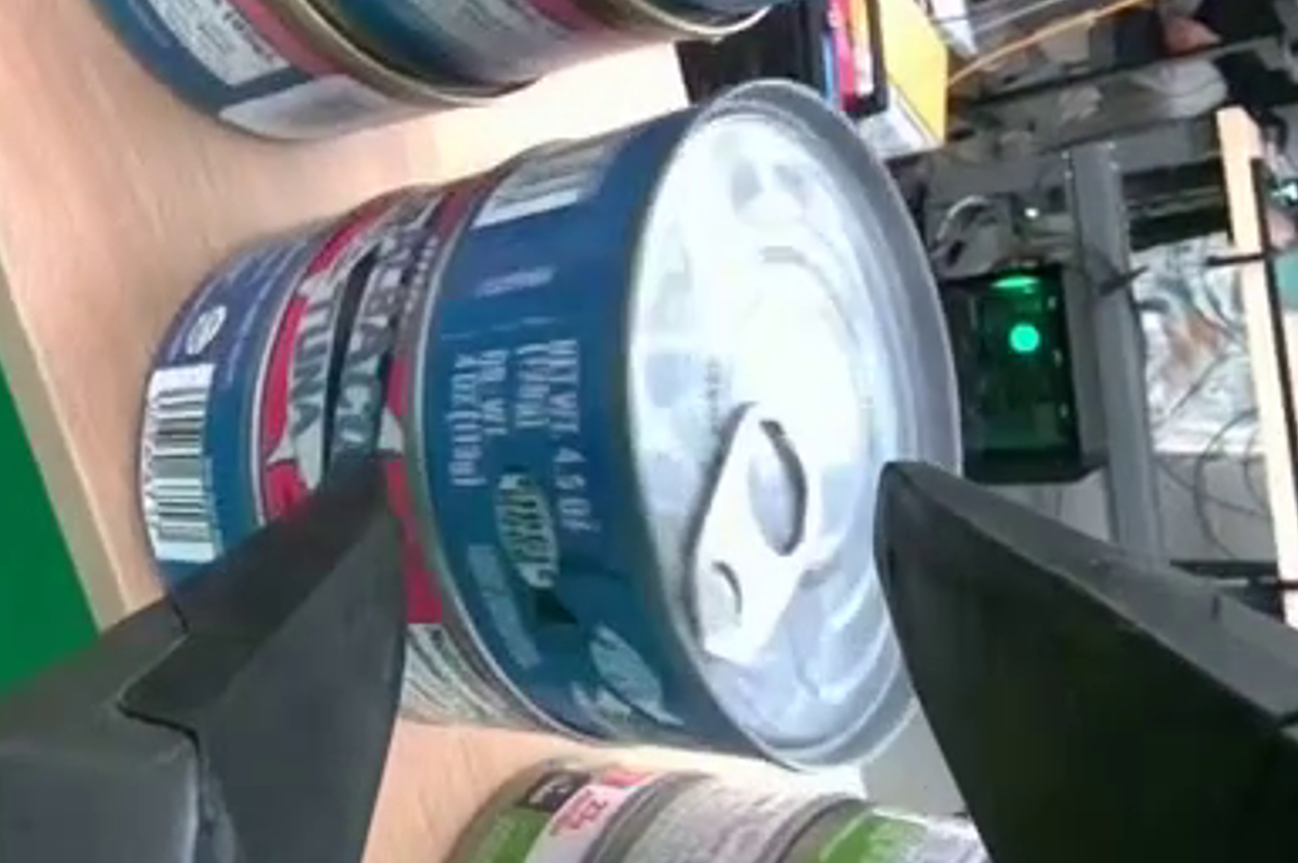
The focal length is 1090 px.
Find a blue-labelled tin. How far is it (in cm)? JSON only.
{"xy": [679, 365], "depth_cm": 11.2}
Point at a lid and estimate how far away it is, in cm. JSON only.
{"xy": [793, 362], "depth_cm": 12.9}
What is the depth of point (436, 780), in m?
0.201
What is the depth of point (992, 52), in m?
2.654
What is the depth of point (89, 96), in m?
0.164
